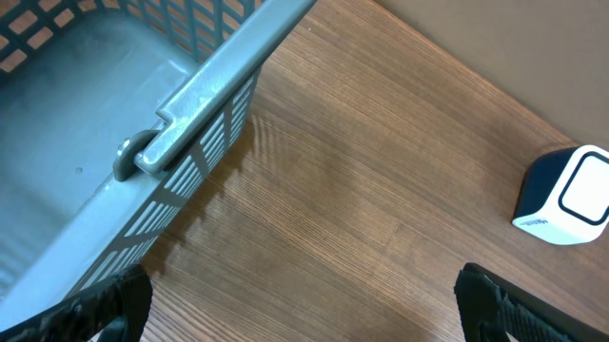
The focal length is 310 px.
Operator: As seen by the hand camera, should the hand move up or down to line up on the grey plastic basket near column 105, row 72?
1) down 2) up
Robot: 2
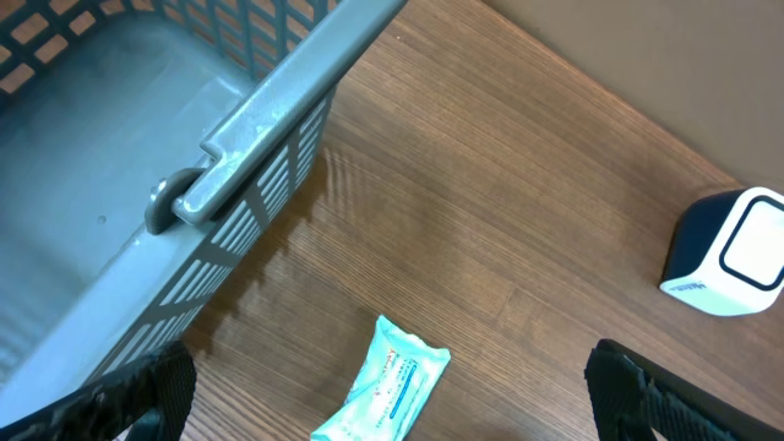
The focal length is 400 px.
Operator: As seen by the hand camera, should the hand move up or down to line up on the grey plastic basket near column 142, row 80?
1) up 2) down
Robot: 1
